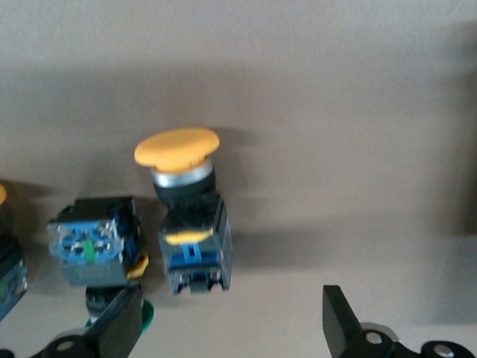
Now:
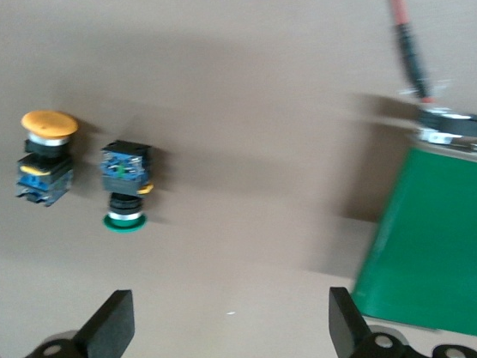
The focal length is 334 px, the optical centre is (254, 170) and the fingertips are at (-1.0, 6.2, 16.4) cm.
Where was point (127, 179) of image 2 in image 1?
[102, 262]
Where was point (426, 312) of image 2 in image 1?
out of view
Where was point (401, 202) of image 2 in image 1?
out of view
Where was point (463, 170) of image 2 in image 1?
out of view
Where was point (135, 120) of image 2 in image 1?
[99, 162]
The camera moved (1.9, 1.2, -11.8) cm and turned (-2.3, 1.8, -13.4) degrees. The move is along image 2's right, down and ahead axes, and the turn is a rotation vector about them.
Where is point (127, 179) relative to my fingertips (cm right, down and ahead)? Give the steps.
Same point in image 1: (102, 262)
Lens distortion: small
Corrected for the turn = (102, 262) rotated by (2.3, -1.8, 13.4) degrees = (75, 210)
Parallax in x = 75 − 127 = -52 px
Pixels from centre = 75 − 254 = -179 px
Depth = (focal length × move right − pixels from centre × move ahead) ÷ parallax = (334 × 1.9 − (-179) × (-11.8)) ÷ (-52) = (634.6 − 2112.2) ÷ (-52) = -1477.6 ÷ (-52) = 28.4 cm
Right of the camera = (x − centre x) × depth ÷ focal length = (127 − 254) × 28.4 ÷ 334 = -10.8 cm
Down from the camera = (y − centre y) × depth ÷ focal length = (179 − 170) × 28.4 ÷ 334 = 0.8 cm
From the fingertips = (right, down, depth) − fingertips = (-10.8, 0.8, 28.4) − (-1.0, 6.2, 16.4) = (-9.8, -5.4, 12.0) cm
Between the fingers? no
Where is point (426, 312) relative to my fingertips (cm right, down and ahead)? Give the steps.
Same point in image 1: out of view, so can't triangulate
Depth ≈ 27.1 cm
Right of the camera ≈ 14.2 cm
Down from the camera ≈ 11.7 cm
From the fingertips = (right, down, depth) − fingertips = (14.2, 11.7, 27.1) − (-1.0, 6.2, 16.4) = (15.2, 5.5, 10.7) cm
Between the fingers? no
